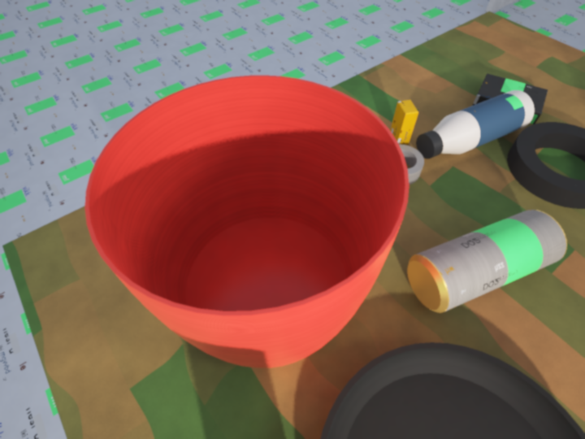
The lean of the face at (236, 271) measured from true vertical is 90°.
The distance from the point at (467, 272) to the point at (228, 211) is 22.7 centimeters.
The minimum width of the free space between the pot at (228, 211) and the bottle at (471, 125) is 15.0 centimeters.
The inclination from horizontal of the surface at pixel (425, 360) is 47°.
